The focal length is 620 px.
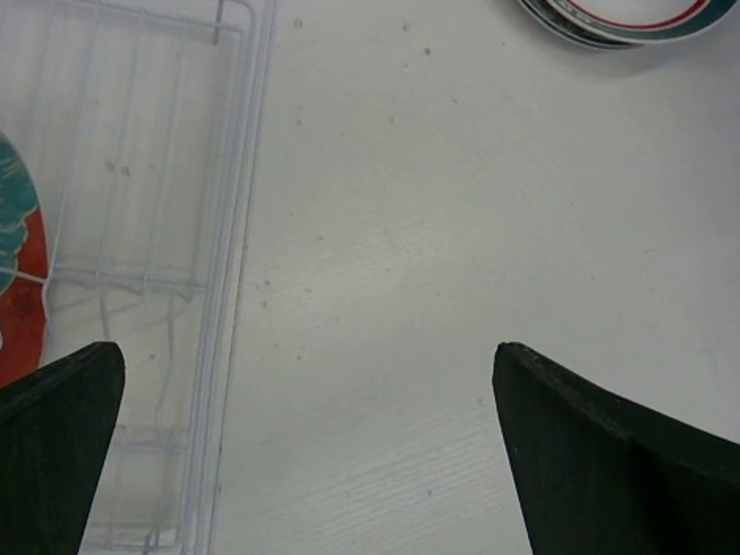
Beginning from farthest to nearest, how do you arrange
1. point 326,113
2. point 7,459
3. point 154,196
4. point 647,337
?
point 647,337
point 326,113
point 154,196
point 7,459

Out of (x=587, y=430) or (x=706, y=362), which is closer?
(x=587, y=430)

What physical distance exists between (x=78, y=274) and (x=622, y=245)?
1.406 ft

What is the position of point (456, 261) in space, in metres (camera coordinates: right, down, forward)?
(0.067, -0.012, 0.487)

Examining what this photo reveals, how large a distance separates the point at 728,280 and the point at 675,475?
1.826ft

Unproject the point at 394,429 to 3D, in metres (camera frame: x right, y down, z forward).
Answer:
(0.018, 0.111, 0.453)

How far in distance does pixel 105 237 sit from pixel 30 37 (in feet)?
0.508

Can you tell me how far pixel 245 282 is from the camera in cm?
43.9

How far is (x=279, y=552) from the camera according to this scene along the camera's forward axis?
417 millimetres

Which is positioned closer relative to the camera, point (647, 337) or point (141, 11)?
point (141, 11)

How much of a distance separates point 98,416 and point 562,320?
16.90 inches

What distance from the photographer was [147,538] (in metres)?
0.395

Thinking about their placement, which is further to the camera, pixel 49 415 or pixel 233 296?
pixel 233 296

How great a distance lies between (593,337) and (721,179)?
0.201 metres

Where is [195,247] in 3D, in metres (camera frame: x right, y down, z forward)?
(-0.124, -0.021, 0.433)

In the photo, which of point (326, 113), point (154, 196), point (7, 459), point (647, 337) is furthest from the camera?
point (647, 337)

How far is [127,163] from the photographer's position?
0.428 metres

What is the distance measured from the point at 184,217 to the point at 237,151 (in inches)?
2.50

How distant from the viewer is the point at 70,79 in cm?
42.6

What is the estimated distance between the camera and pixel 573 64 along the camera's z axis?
54.5 centimetres

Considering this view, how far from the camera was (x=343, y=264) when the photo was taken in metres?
0.461

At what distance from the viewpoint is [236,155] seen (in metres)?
0.449

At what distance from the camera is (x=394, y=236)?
0.476 metres
